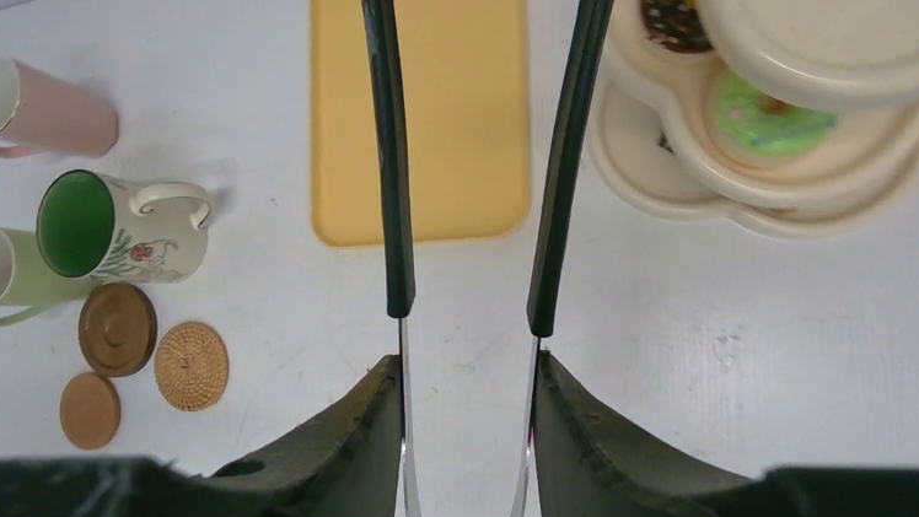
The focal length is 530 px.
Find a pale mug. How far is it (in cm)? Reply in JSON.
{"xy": [119, 230], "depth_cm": 48.1}
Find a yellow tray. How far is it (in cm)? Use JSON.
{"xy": [463, 37], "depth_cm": 50.1}
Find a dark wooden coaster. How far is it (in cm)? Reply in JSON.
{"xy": [116, 318], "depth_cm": 60.8}
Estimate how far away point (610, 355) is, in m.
0.453
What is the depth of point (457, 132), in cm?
49.9
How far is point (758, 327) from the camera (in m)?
0.420
